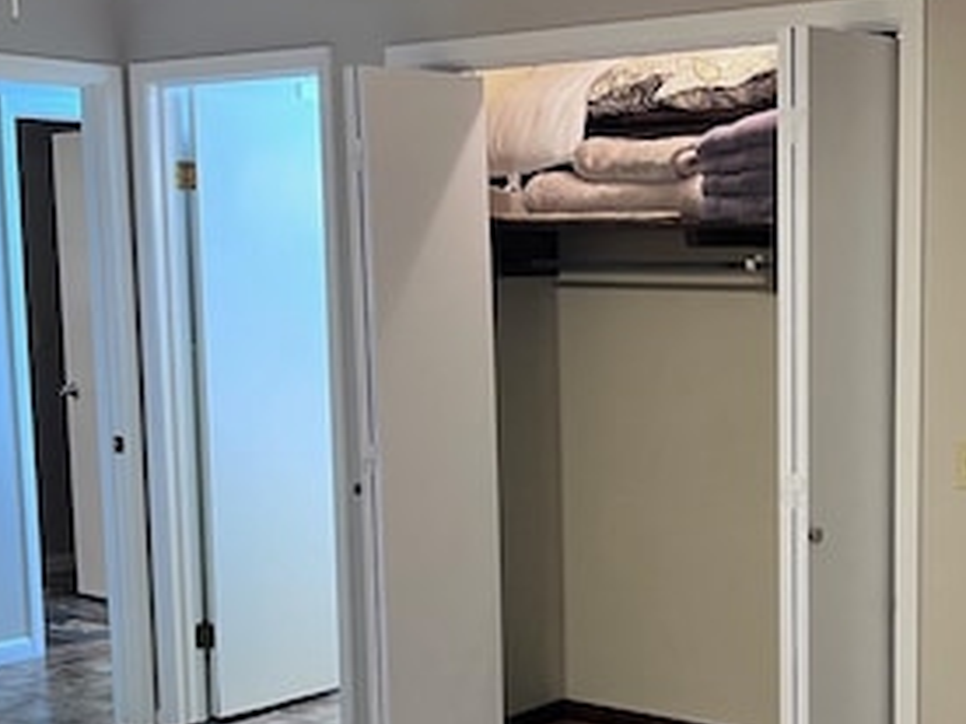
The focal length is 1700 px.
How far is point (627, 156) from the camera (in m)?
4.645
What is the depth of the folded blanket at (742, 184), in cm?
439.8
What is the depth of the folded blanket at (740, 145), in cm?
434.8
